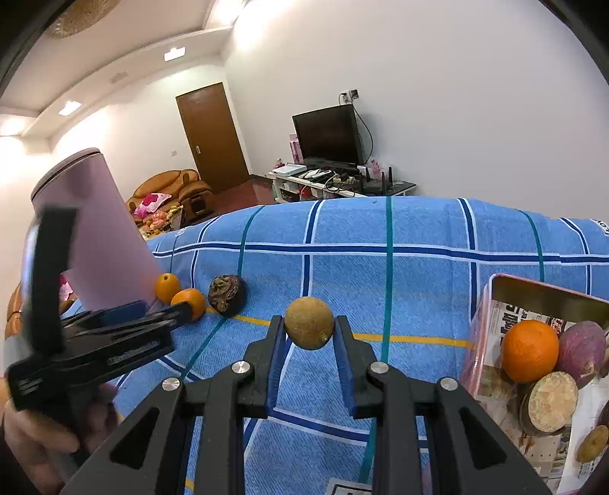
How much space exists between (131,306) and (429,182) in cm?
148.1

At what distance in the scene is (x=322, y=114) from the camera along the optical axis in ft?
4.99

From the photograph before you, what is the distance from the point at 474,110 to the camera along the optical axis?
725 millimetres

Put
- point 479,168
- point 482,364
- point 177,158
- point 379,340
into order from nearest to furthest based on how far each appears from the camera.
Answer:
point 482,364 → point 379,340 → point 479,168 → point 177,158

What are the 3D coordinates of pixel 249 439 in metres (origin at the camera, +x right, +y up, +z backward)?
(-0.038, -0.118, -0.120)

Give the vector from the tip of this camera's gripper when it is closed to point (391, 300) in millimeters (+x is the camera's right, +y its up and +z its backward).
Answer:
(71, 4, -60)

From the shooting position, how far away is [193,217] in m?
2.90

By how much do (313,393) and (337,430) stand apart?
1.31 inches

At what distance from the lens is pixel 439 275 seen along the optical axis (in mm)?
177

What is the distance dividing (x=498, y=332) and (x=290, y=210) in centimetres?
23.9

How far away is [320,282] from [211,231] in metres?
0.17

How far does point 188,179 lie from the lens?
125.06 inches

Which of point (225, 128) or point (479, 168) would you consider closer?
point (479, 168)

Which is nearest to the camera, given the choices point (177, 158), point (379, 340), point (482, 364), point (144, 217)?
point (482, 364)

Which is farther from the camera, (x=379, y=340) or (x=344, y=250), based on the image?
(x=344, y=250)

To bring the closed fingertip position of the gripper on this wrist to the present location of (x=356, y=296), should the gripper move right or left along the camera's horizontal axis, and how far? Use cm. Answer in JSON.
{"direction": "right", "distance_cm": 4.3}

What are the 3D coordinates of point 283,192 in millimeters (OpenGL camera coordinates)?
(-238, 721, -2332)

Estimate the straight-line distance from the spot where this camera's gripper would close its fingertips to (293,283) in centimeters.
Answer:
10.0

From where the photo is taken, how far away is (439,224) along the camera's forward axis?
0.612 feet

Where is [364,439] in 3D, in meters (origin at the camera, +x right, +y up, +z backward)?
(0.035, -0.108, -0.110)

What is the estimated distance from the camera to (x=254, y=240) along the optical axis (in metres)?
0.25

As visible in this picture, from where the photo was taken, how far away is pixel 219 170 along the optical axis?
3.86 meters

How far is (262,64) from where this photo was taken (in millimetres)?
2011

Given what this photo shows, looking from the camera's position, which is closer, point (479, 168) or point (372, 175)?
point (479, 168)

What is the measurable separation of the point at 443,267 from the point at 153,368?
286mm

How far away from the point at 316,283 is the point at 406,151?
4.575ft

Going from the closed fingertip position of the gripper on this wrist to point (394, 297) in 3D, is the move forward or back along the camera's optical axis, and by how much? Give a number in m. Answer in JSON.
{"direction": "forward", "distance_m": 0.059}
